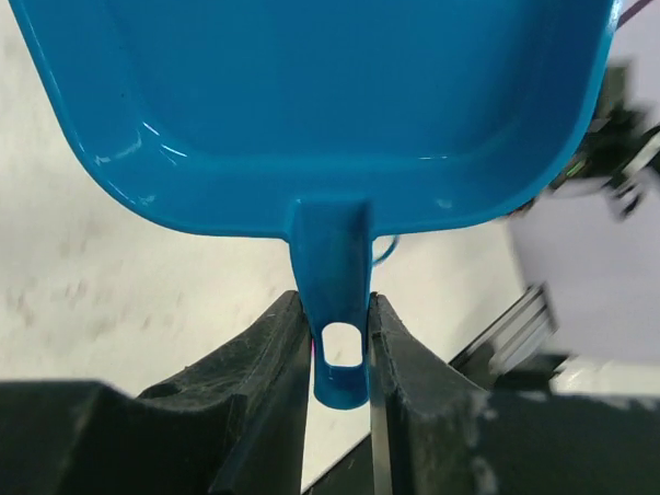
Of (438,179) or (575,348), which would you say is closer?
(438,179)

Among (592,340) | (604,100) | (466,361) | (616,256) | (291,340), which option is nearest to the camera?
(291,340)

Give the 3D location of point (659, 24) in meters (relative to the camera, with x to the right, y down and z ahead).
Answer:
(0.438, -0.296, 0.601)

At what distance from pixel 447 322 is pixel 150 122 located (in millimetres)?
567

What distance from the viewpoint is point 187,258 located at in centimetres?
41.6

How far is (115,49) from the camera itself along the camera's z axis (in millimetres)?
114

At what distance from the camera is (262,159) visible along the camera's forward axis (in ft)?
0.419

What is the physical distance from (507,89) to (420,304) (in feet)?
1.684

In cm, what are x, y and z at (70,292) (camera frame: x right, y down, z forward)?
(-19.1, 3.4, 35.7)

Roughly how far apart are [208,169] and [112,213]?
290 millimetres

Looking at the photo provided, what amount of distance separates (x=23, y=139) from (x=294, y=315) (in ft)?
1.077

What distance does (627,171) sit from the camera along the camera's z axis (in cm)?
43.8

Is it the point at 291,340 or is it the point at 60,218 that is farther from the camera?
the point at 60,218

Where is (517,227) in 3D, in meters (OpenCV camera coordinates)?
(0.339, -0.036, 0.840)

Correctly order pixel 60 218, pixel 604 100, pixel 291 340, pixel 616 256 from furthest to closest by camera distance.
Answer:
pixel 616 256 > pixel 604 100 > pixel 60 218 > pixel 291 340

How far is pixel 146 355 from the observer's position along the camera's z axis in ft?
1.264

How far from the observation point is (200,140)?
0.127 meters

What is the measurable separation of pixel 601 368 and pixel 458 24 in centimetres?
51.7

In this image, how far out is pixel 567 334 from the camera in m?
0.842

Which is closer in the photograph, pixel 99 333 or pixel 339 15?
pixel 339 15

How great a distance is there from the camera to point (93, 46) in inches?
4.30

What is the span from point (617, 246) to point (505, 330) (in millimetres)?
226

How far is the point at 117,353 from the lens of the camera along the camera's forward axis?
0.372 metres
